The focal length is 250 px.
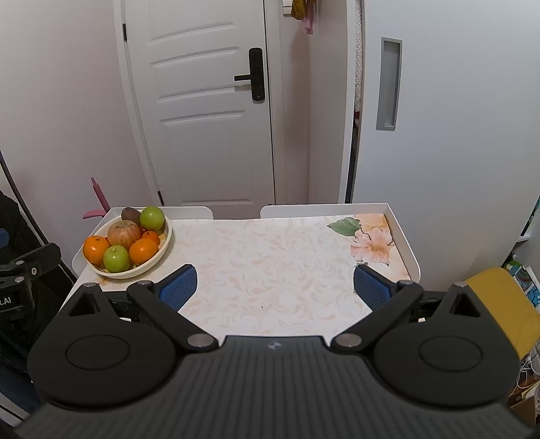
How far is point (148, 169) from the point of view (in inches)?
55.58

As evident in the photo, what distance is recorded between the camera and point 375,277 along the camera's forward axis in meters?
0.11

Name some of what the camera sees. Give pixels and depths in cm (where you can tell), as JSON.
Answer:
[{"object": "yellow chair", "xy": [499, 303]}, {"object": "table", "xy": [270, 256], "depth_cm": 44.7}]

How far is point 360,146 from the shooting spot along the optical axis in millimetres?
502

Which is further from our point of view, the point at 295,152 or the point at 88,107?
the point at 295,152

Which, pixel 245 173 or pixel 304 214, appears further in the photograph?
pixel 245 173

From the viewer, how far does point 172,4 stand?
0.86 metres

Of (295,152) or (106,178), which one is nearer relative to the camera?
(106,178)

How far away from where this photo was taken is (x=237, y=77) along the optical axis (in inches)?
42.31

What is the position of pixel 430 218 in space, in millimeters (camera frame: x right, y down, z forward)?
(445, 24, 613)

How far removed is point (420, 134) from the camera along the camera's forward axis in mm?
474

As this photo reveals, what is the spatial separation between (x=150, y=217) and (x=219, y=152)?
959mm

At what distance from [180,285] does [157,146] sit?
56.69 inches

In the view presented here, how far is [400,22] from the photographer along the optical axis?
33.4 cm

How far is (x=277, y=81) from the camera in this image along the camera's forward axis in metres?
1.12

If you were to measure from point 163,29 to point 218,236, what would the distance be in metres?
1.16

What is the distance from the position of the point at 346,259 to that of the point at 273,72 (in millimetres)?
1009

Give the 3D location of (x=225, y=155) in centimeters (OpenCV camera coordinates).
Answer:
(-26.6, -30.8, 136.7)
